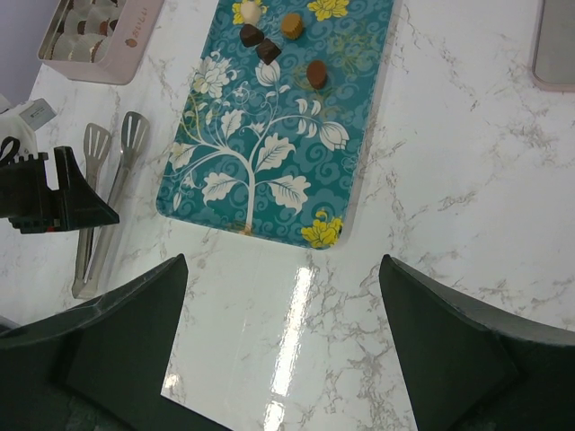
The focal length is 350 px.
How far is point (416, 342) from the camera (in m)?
0.109
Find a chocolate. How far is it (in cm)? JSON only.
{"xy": [252, 36], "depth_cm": 48.7}
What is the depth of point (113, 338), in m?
0.087
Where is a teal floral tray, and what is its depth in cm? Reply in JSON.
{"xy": [262, 163], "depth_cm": 44.8}
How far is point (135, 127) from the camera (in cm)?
55.6
